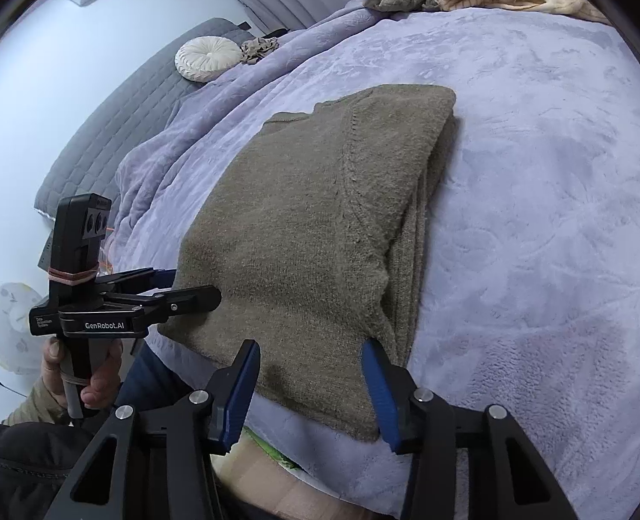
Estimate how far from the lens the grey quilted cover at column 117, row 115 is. 834 mm.
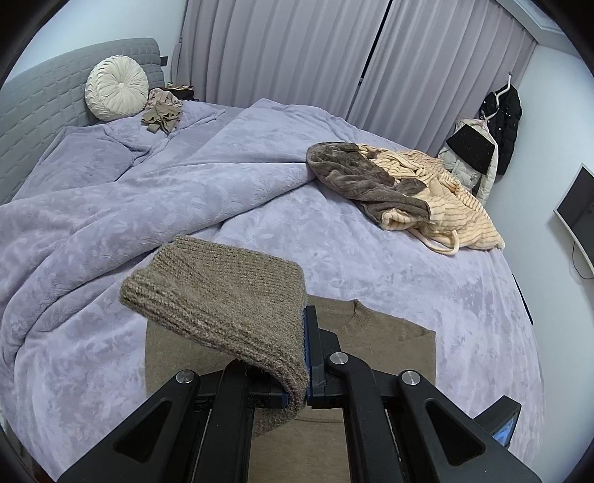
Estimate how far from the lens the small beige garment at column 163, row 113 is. 719 mm.
